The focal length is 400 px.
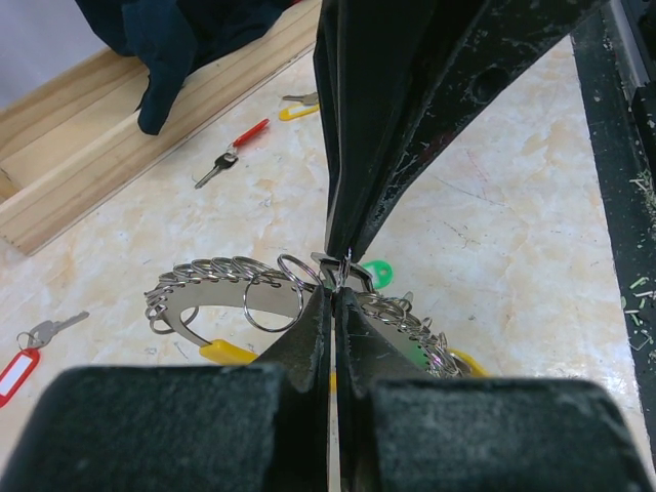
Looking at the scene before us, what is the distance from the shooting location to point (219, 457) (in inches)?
1.17

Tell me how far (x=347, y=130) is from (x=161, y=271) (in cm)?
28.7

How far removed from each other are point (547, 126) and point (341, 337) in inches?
12.82

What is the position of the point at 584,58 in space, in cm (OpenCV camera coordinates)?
(25.6, -19.1, 40.3)

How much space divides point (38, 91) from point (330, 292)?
1.924 ft

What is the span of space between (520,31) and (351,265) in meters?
0.10

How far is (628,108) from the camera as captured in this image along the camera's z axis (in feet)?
1.15

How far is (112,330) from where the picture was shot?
0.32m

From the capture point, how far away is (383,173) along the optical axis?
116mm

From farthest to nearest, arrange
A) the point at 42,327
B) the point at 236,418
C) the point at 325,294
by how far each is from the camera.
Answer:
1. the point at 42,327
2. the point at 325,294
3. the point at 236,418

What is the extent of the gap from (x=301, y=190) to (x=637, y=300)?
0.26 meters

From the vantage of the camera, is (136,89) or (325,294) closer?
(325,294)

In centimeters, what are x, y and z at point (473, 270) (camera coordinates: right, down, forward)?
(9.6, 1.6, 27.5)

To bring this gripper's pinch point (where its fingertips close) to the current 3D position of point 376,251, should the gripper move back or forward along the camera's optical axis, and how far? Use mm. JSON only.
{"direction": "forward", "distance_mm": 153}

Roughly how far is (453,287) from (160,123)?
0.32 m

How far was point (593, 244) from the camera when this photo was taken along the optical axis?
265 mm

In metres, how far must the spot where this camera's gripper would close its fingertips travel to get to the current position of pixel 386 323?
0.03

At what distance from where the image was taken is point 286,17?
47.4cm

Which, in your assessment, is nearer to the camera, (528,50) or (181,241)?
(528,50)

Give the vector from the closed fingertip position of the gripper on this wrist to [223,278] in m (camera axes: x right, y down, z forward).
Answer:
(-0.043, -0.007, 0.004)

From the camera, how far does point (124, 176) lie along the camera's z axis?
0.43m

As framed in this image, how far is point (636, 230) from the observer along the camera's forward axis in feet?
0.92

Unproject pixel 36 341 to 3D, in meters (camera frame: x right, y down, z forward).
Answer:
(-0.245, 0.079, 0.327)

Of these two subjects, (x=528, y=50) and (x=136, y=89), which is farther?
(x=136, y=89)

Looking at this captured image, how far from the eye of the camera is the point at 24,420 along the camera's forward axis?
286 mm

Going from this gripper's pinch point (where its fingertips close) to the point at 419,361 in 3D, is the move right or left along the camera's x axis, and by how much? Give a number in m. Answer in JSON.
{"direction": "right", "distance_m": 0.036}

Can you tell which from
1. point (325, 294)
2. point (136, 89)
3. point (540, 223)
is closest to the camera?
point (325, 294)
